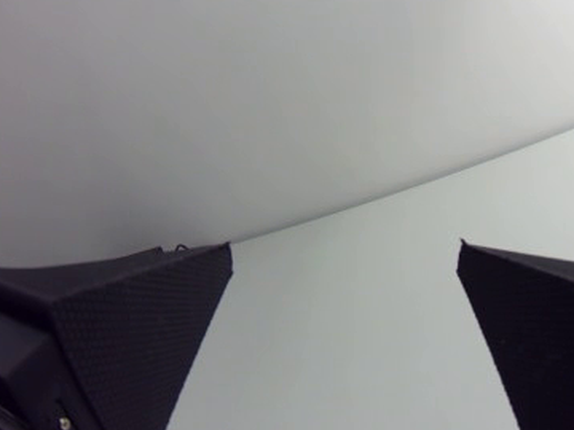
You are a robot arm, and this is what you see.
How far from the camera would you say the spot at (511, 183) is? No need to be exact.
55 centimetres

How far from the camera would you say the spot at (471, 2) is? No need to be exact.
60 centimetres

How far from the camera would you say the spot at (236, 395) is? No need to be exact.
35 centimetres

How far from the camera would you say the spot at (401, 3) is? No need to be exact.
63 centimetres

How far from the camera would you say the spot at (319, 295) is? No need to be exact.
49 centimetres

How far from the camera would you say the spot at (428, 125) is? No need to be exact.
72 centimetres

